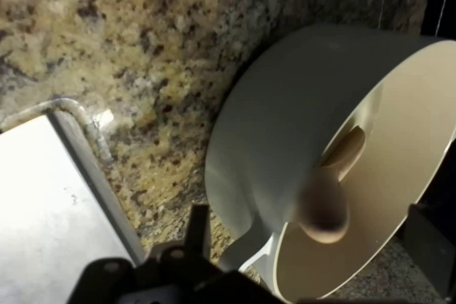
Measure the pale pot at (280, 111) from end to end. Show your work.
Physical size ≈ 19.6 cm
Opposite edges: (257, 272), (386, 32)
Apparent size = sqrt((386 - 257)^2 + (272 - 32)^2) = 272 px
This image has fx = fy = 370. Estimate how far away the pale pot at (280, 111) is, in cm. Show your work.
Distance = focal length * physical size / apparent size = 370 * 19.6 / 272 = 26.7 cm
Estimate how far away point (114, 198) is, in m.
0.294
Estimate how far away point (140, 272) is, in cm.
11.5
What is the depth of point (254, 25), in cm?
27.8
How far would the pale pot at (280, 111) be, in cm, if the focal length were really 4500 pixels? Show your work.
Distance = focal length * physical size / apparent size = 4500 * 19.6 / 272 = 324.3 cm
